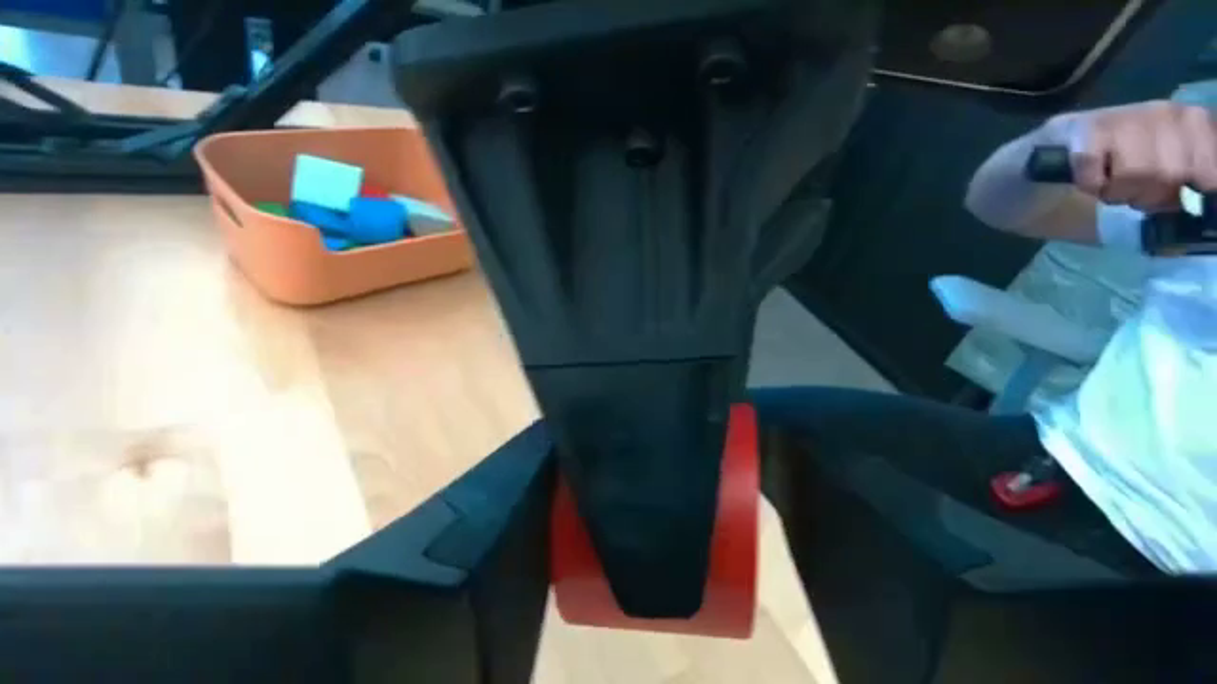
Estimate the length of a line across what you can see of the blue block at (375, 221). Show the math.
Real size ~ 3.2 cm
Endpoints: (350, 221), (405, 221)
Size in the image = 405 - 350 = 55 px
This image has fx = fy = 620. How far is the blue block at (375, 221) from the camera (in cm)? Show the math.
Depth = focal length * real size / size in the image = 620 * 3.2 / 55 = 36.1 cm
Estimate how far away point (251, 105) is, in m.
0.385
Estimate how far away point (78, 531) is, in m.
0.215
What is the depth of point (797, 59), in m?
0.070
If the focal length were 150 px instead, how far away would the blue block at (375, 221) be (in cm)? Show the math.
Depth = focal length * real size / size in the image = 150 * 3.2 / 55 = 8.7 cm
